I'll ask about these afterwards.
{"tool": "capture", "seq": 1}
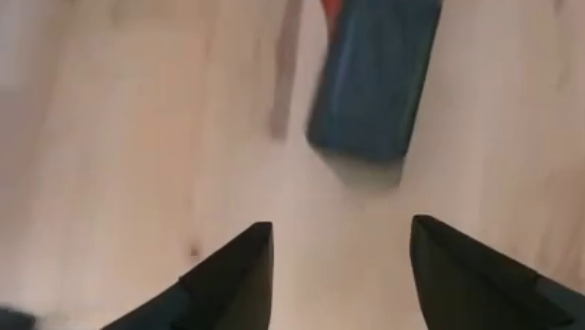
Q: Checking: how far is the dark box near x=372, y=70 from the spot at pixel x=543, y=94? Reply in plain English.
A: It comes to 11.3 centimetres.
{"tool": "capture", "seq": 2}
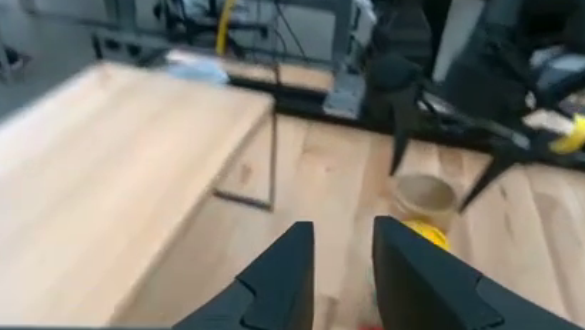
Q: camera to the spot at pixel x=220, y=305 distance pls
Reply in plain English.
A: 6.6 centimetres from the camera.
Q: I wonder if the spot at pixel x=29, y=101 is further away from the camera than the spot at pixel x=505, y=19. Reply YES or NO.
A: YES
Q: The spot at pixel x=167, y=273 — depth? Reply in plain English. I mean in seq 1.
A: Looks like 22.9 centimetres.
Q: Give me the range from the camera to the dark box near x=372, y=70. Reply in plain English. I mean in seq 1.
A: The depth is 14.1 centimetres.
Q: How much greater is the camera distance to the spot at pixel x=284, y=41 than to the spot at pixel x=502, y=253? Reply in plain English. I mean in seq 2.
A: Just about 235.6 centimetres.
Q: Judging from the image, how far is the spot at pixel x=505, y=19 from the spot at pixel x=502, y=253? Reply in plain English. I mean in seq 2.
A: Close to 27.4 centimetres.
